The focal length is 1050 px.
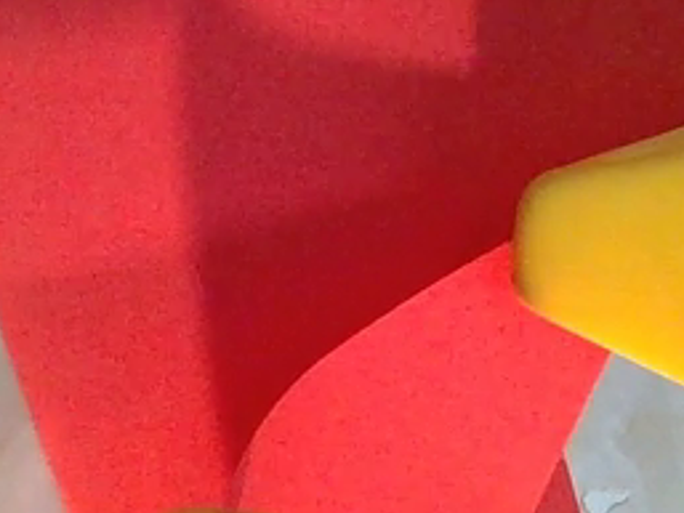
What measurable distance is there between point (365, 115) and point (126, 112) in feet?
0.098

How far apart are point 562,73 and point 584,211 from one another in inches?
1.07

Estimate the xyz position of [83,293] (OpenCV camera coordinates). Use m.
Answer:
(-0.030, 0.004, 0.121)

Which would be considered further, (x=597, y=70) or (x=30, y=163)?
(x=597, y=70)

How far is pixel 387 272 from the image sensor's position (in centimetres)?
13.4

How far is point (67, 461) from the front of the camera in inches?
4.80

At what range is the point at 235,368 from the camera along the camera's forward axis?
0.129 metres

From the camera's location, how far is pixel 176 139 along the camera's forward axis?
124 mm

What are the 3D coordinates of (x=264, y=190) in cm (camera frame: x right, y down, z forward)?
(-1.0, -0.8, 12.8)

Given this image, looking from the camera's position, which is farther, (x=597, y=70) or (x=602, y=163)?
(x=597, y=70)

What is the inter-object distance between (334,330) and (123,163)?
0.034 m

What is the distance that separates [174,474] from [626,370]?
12.0cm

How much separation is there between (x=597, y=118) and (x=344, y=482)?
0.057 meters

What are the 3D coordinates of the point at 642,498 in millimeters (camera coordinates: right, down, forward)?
(59, 48, 221)

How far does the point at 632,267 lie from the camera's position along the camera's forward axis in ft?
0.378

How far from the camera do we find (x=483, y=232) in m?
0.137

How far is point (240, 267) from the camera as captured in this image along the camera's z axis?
12.8 centimetres

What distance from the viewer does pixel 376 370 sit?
128mm

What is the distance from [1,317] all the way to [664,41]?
9.1 cm

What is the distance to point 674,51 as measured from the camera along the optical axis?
0.462 ft
